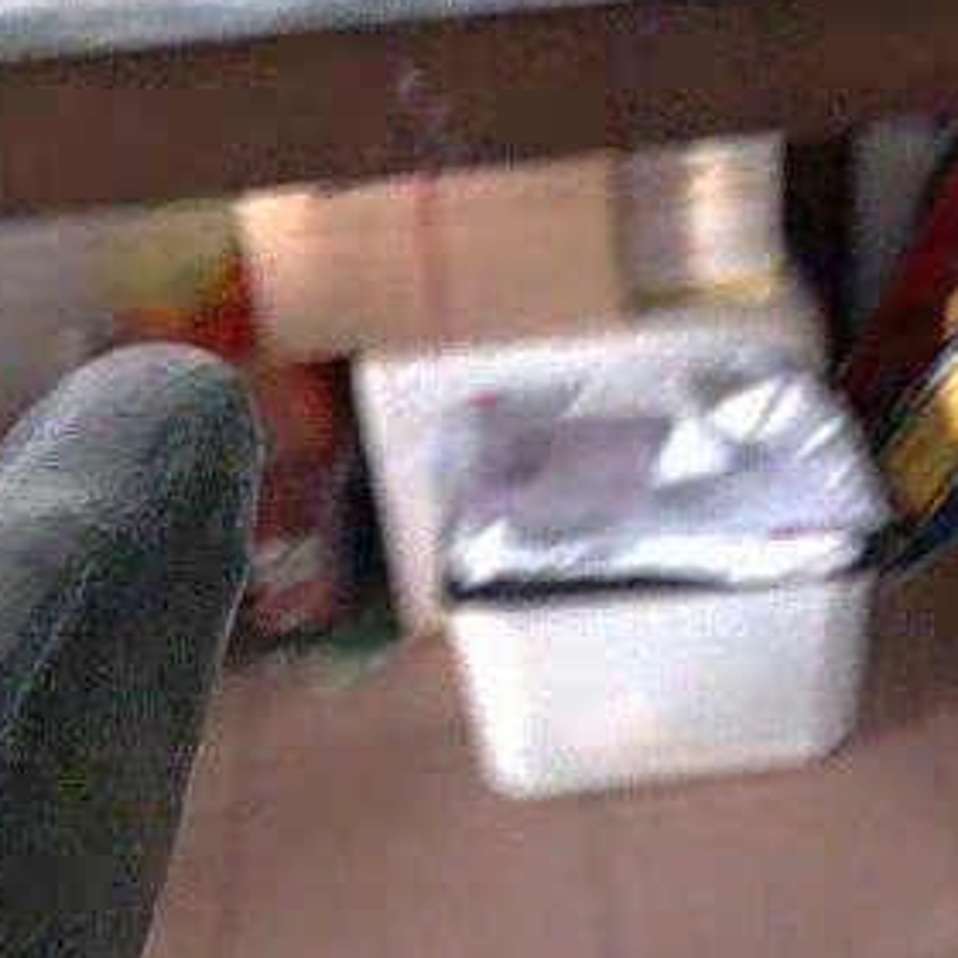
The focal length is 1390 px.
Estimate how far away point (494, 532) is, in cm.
96.5
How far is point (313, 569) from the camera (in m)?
1.222
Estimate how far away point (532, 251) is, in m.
1.121
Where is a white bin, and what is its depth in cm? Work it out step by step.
Position in the image: (610, 689)
Endpoints: (472, 702), (861, 674)
Size in the image = √((861 − 472)² + (702 − 674)²) = 390 px
Actual size ≈ 29.5 cm
Distance = focal length × actual size ÷ size in the image = 1390 × 29.5 ÷ 390 = 105.1 cm
